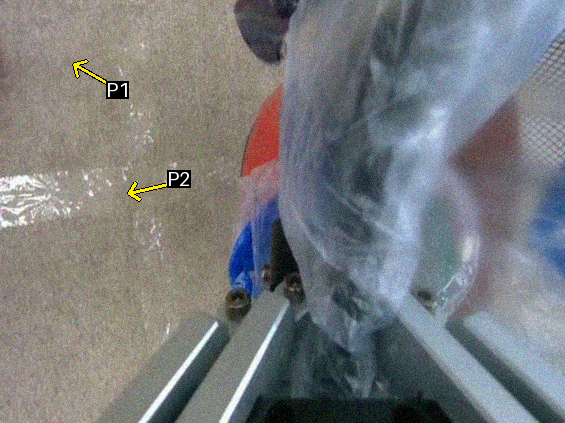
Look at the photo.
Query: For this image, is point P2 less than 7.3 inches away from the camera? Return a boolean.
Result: false
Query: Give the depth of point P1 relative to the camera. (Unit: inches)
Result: 13 inches
